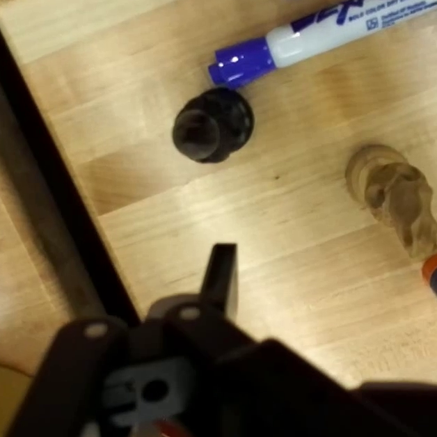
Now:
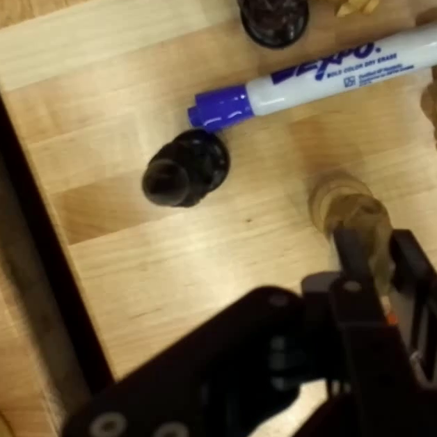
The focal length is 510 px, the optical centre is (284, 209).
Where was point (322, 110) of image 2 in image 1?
[345, 57]
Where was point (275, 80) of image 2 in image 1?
[296, 28]
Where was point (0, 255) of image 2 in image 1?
[32, 231]
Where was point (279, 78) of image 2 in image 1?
[299, 27]
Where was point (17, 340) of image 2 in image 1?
[55, 314]
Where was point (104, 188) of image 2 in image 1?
[130, 155]
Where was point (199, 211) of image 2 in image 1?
[227, 172]
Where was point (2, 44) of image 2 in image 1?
[16, 16]
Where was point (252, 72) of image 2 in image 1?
[270, 23]
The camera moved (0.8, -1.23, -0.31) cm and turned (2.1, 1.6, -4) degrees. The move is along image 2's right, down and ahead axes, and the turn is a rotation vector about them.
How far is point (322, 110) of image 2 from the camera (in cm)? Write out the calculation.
In image 1: (345, 57)
Lens distortion: small
Corrected for the turn = (345, 57) rotated by (-2.1, -1.6, 4) degrees = (340, 82)
Parallax in y = 82 - 110 = -28 px
Pixels from centre = 82 - 209 = -127 px
Depth = (focal length · move down - pixels from centre · move ahead) / parallax = (510 · (-1.23) - (-127) · (-0.31)) / (-28) = (-627.3 - 39.37) / (-28) = -666.67 / (-28) = 23.8 cm
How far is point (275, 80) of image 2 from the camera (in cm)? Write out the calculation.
In image 1: (296, 28)
Lens distortion: small
Corrected for the turn = (296, 28) rotated by (-2.1, -1.6, 4) degrees = (293, 50)
Parallax in y = 50 - 80 = -30 px
Pixels from centre = 50 - 209 = -159 px
Depth = (focal length · move down - pixels from centre · move ahead) / parallax = (510 · (-1.23) - (-159) · (-0.31)) / (-30) = (-627.3 - 49.29) / (-30) = -676.59 / (-30) = 22.6 cm
